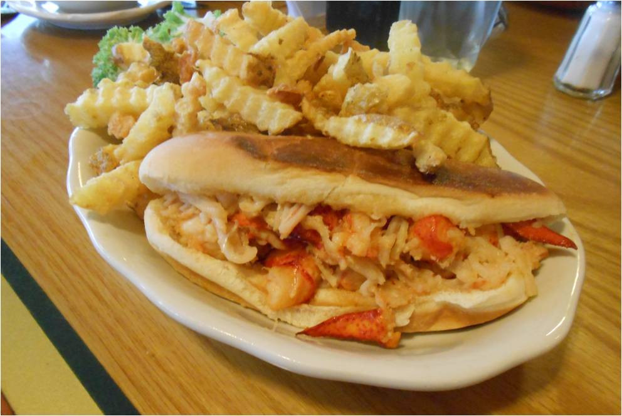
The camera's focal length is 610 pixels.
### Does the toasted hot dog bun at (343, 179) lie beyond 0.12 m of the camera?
yep

